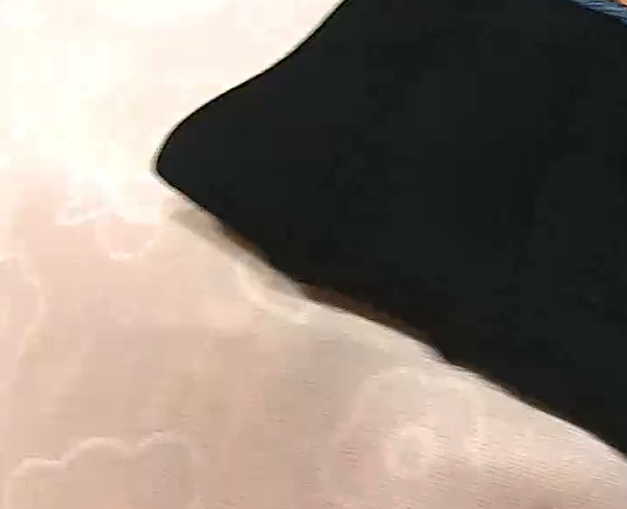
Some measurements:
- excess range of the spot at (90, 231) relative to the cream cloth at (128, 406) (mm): 26
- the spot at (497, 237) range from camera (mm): 151
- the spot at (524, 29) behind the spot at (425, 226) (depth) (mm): 31
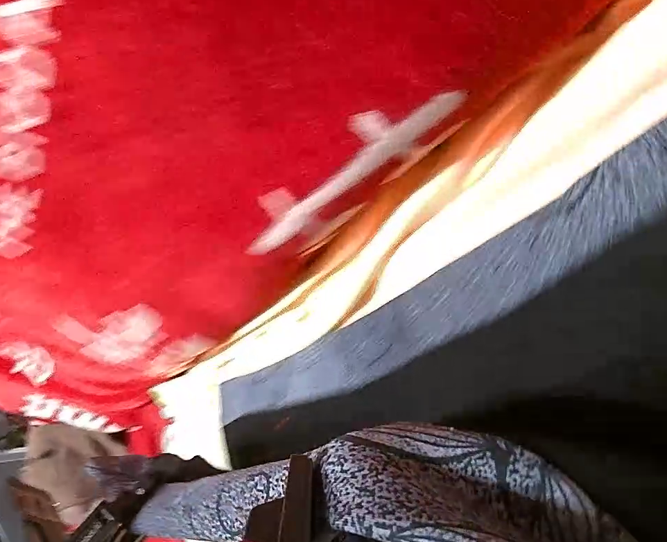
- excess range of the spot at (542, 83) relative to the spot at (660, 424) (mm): 44
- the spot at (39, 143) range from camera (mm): 209
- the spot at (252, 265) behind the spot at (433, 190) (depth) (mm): 76
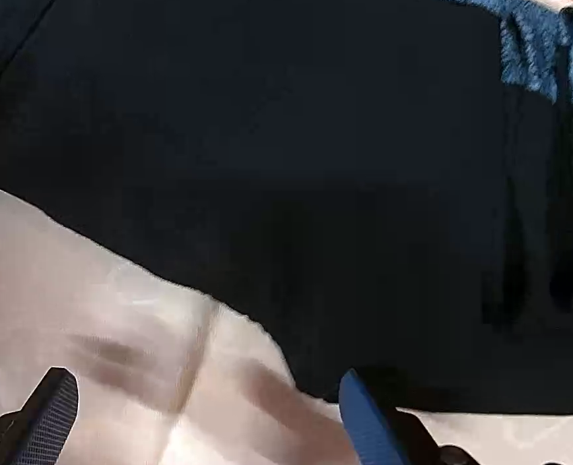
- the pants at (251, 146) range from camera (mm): 164
